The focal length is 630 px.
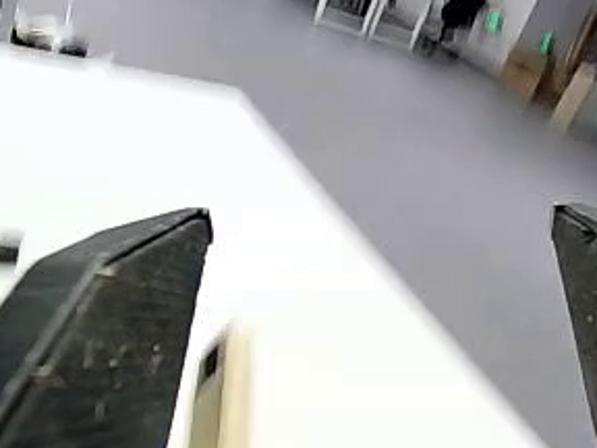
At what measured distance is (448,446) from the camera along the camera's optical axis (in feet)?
1.492

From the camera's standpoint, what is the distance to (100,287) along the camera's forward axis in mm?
72

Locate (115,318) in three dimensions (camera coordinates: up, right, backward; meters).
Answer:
(-0.011, -0.021, -0.075)

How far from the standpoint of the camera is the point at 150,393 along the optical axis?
0.277ft

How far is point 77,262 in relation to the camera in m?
0.075

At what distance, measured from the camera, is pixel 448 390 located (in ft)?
1.680

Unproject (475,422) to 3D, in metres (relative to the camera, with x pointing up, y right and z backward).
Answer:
(-0.154, 0.139, -0.487)

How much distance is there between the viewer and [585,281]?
0.084 metres

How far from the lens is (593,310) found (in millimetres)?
82

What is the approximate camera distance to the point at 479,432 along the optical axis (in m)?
0.479

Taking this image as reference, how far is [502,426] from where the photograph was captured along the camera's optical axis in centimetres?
49.1
